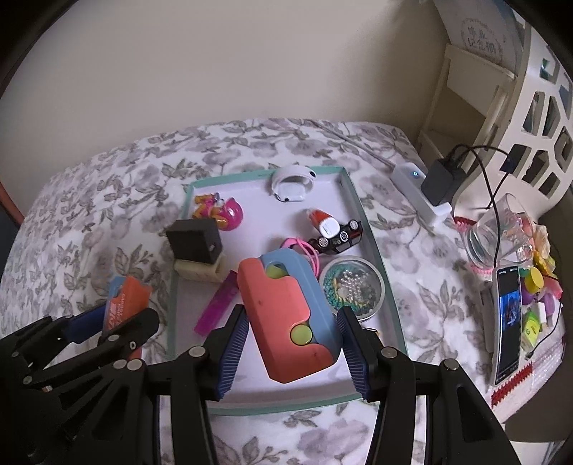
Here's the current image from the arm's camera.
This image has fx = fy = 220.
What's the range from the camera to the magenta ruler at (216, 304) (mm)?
220 mm
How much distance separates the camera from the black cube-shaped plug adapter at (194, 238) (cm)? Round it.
20 cm
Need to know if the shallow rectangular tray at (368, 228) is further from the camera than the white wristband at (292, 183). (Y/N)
N
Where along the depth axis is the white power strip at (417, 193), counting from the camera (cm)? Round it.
29 cm
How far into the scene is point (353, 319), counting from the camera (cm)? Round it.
10 cm
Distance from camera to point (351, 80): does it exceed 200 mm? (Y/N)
Y
